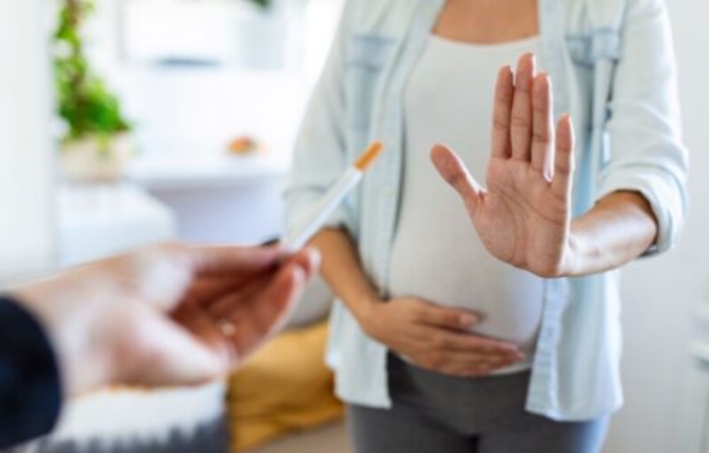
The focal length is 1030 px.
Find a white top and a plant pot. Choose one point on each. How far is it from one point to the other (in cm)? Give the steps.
White top: at (440, 210), depth ≈ 122.7 cm
Plant pot: at (97, 157), depth ≈ 276.0 cm
Difference across the image ≈ 81.2 cm
Depth difference = 276.0 - 122.7 = 153.3 cm
Distance = sqrt(difference across the image^2 + depth difference^2) = sqrt(81.2^2 + 153.3^2) = 173.5 cm
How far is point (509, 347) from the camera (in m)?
1.197
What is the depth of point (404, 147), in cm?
127.7
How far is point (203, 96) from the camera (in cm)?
335.7
